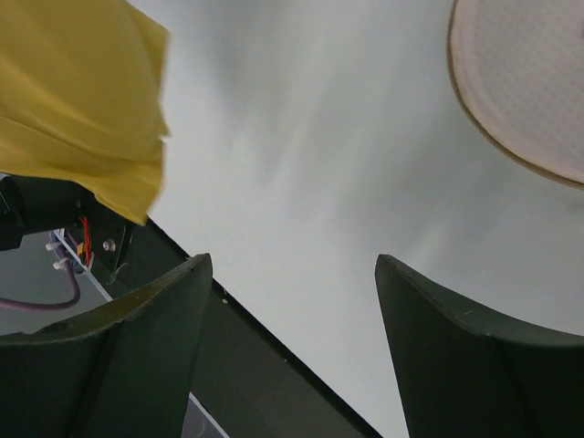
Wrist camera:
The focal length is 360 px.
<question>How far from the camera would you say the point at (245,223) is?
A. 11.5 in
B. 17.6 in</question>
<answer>A.</answer>
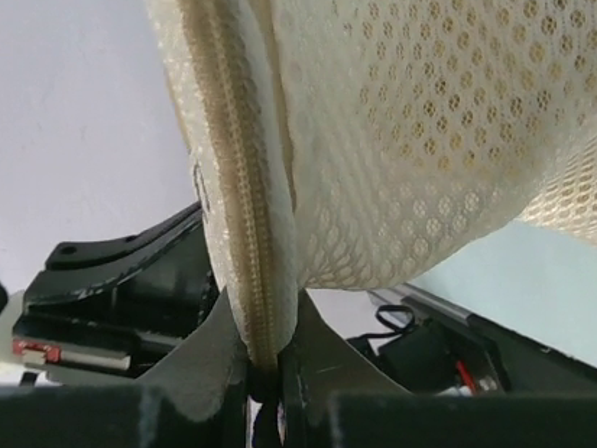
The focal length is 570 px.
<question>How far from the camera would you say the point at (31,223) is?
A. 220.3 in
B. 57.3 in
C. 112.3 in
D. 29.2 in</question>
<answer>D.</answer>
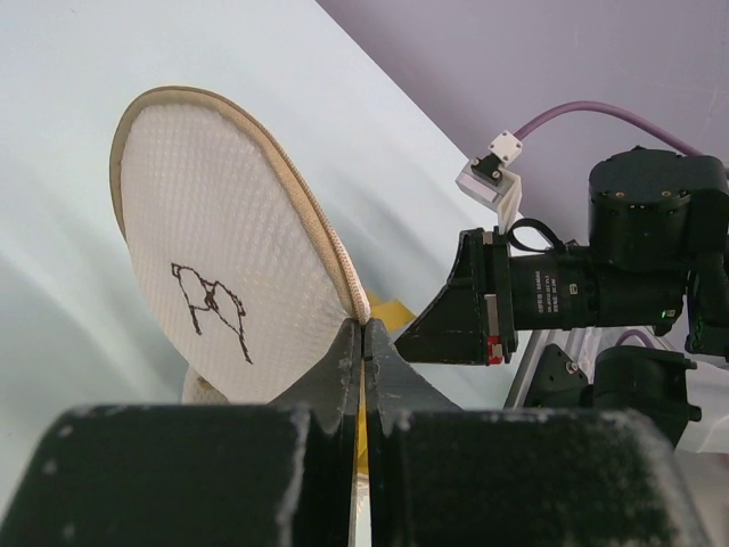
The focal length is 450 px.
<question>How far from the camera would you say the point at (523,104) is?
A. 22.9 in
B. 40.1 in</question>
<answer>A.</answer>
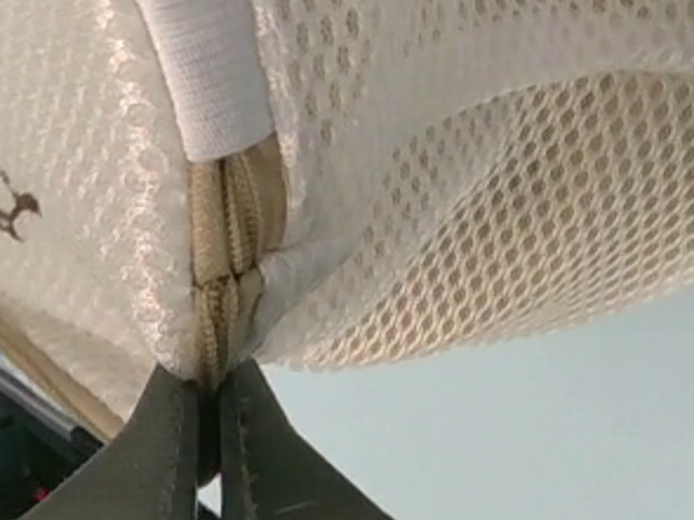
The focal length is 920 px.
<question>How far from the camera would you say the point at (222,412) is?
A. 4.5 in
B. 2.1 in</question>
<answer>A.</answer>
